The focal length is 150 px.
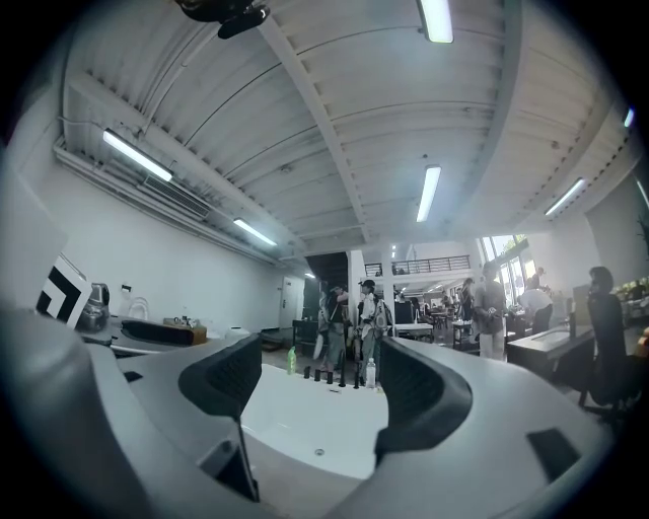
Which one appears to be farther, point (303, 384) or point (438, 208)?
point (438, 208)

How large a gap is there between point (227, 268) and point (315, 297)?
2406 mm

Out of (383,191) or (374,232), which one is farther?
(374,232)

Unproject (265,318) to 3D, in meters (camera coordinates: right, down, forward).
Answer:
(-1.816, 1.768, 4.478)

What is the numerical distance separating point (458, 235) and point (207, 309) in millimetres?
6025

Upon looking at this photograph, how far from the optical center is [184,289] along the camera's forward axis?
2.473 m

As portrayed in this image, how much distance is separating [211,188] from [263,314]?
3.719 metres

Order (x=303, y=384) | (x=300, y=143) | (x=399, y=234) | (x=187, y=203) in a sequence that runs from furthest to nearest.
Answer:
1. (x=399, y=234)
2. (x=187, y=203)
3. (x=300, y=143)
4. (x=303, y=384)

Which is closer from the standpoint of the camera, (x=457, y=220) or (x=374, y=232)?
(x=457, y=220)

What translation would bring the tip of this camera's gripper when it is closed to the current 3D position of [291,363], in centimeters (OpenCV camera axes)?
(-25.6, 79.2, 102.5)

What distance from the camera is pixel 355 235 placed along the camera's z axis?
3.730 meters

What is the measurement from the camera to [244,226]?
258.3cm

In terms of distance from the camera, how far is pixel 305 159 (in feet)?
5.619

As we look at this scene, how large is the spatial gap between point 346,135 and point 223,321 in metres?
4.298

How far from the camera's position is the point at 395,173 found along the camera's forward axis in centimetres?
181.8

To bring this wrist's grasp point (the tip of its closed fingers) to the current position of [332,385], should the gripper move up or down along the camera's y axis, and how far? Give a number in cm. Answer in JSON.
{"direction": "down", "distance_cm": 85.5}

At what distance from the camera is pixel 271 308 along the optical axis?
4.795 metres

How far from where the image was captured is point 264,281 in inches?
182.90

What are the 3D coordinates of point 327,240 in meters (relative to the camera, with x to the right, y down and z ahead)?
(0.106, -0.579, 4.012)

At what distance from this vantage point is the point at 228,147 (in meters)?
1.433

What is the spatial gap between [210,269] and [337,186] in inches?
128.18

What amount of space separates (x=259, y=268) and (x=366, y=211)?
351.5cm

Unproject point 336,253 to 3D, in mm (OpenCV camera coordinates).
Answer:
(384, -253, 4444)

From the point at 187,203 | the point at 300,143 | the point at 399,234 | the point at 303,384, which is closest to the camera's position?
the point at 303,384

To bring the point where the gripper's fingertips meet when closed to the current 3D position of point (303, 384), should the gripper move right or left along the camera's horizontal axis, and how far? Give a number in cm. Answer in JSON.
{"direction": "left", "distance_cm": 13.6}

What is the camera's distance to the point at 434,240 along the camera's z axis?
3.091 metres

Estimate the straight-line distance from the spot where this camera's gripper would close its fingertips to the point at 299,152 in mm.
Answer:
2060
